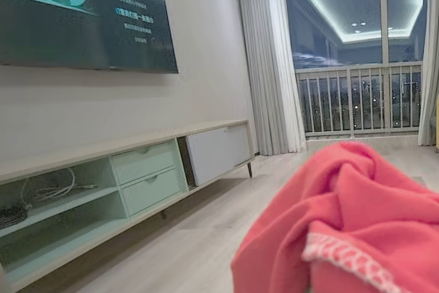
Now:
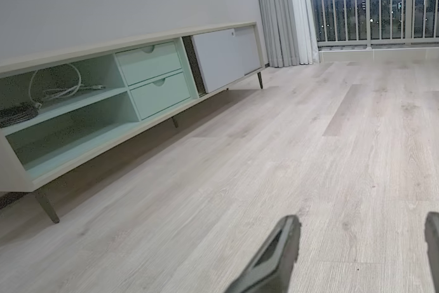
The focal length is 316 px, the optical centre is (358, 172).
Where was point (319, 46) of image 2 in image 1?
[307, 136]
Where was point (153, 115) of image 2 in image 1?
[142, 210]
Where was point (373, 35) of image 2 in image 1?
[355, 126]
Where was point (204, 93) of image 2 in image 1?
[194, 186]
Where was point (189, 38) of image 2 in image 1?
[183, 138]
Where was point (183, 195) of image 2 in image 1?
out of view
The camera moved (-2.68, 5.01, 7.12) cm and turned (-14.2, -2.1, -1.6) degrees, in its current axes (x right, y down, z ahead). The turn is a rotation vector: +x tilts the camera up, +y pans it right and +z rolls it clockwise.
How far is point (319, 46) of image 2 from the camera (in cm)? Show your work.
Same point in image 1: (307, 136)
Lens distortion: small
Without the rotation = (307, 136) rotated by (14.2, 2.1, 1.6) degrees = (318, 52)
Parallax in y = 52 - 46 = 6 px, too small to triangulate
Depth ≈ 402.6 cm
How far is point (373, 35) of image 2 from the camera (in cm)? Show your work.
Same point in image 1: (355, 126)
Lens distortion: small
Without the rotation = (355, 126) rotated by (14.2, 2.1, 1.6) degrees = (369, 41)
Parallax in y = 41 - 35 = 6 px, too small to triangulate
Depth ≈ 395.9 cm
